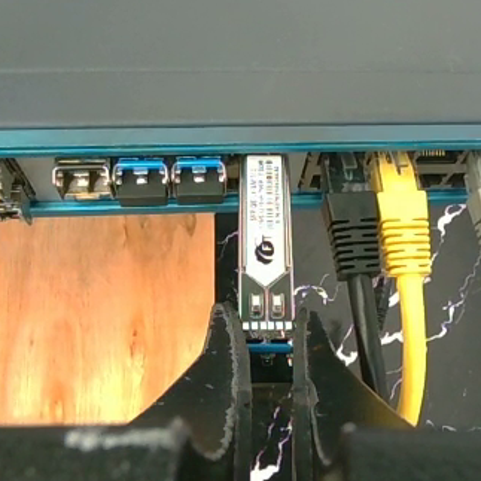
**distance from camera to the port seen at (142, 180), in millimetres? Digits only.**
146

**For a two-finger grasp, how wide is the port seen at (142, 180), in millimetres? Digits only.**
13

